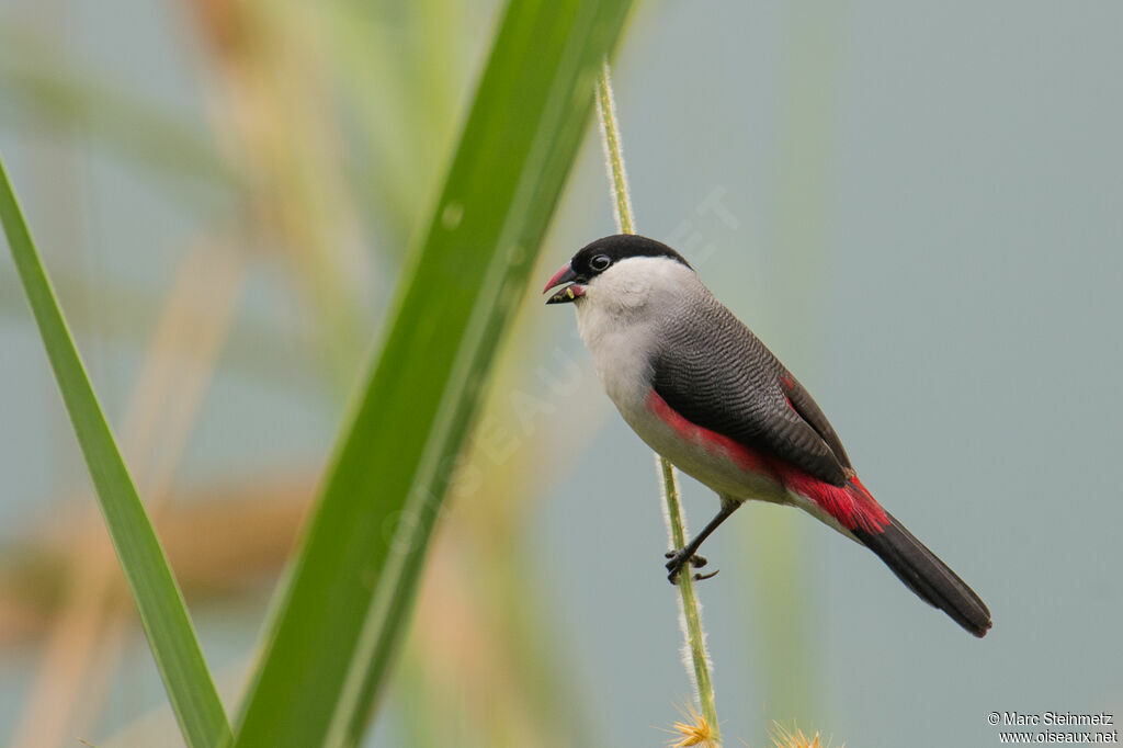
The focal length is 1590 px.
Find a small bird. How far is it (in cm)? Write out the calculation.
Position in the image: (732, 409)
Endpoints: (569, 261), (984, 635)
Size in the image = sqrt((984 - 569)^2 + (635 - 261)^2) = 559 px
Physical size ≈ 11.3 cm
Distance from the camera = focal length * physical size / size in the image = 1590 * 11.3 / 559 = 32.1 cm
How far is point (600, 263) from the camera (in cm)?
32.4
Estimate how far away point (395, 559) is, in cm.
21.1
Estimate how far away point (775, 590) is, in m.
0.395
